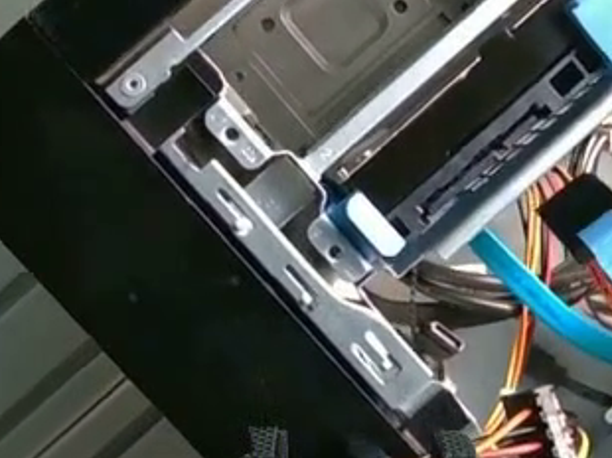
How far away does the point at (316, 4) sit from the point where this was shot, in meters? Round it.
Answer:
approx. 0.33 meters
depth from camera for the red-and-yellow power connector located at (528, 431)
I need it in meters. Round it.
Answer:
approx. 0.18 meters
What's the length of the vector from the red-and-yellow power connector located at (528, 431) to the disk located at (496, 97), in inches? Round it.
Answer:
approx. 3 inches
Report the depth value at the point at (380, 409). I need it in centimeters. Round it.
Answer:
approx. 18 centimeters
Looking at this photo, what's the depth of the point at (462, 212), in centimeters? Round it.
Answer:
approx. 20 centimeters
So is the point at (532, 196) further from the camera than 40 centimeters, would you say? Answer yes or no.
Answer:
no
